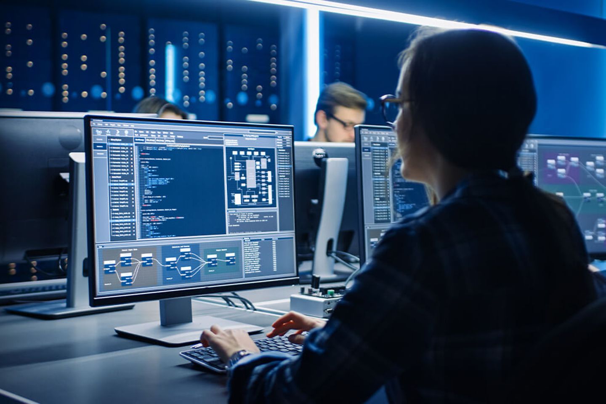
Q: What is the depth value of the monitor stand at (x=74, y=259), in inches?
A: 99.9
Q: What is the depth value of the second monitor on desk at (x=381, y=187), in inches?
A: 103.1
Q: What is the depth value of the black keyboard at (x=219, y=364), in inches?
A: 79.6
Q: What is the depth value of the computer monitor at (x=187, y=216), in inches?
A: 90.4
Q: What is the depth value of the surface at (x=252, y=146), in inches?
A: 94.8
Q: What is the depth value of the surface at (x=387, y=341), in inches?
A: 63.6
